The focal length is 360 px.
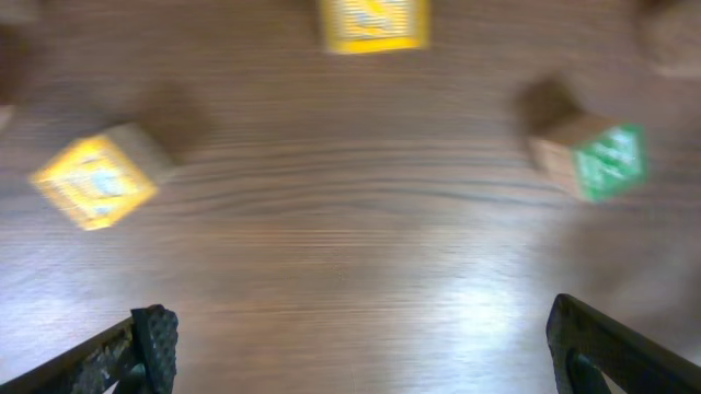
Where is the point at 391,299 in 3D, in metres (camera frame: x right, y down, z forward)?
(0.025, 0.062, 0.218)

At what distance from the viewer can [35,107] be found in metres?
0.155

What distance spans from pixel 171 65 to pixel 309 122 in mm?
65

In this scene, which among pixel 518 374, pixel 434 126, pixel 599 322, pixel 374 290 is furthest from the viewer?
pixel 518 374

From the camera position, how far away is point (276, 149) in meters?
0.176

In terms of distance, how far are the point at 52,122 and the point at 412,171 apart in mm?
171

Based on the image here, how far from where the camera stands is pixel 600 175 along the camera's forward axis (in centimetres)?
17.0

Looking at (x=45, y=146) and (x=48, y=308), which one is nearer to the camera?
(x=45, y=146)

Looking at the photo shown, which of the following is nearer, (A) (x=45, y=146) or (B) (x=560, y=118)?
(A) (x=45, y=146)

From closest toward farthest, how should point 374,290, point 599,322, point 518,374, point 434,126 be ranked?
1. point 599,322
2. point 434,126
3. point 374,290
4. point 518,374

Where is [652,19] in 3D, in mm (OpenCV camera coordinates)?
(151, -90, 176)

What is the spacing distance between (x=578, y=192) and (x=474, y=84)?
0.247 feet

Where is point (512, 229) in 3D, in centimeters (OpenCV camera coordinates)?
(9.5, 1.9, 21.0)

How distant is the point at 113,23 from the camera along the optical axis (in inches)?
5.81

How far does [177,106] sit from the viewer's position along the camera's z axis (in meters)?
0.163

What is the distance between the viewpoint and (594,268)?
0.754 ft

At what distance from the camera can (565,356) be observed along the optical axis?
85 mm

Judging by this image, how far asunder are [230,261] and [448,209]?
0.124 meters

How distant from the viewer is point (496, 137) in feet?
0.618

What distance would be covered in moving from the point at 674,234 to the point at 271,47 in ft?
0.889

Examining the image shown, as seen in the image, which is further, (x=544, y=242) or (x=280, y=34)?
(x=544, y=242)

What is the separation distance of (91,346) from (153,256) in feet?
0.419

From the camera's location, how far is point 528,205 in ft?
0.676
